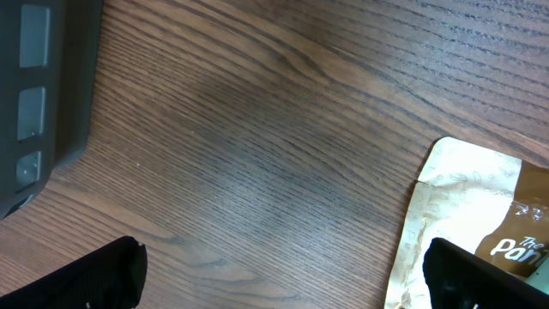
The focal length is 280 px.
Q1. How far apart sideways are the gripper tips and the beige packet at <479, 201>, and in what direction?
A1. 4.3 inches right.

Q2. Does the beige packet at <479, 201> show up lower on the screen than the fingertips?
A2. No.

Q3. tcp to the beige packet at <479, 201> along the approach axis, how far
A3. Looks like 2.0 inches.

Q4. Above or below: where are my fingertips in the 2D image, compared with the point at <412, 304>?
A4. In the 2D image, the fingertips are above the point at <412, 304>.

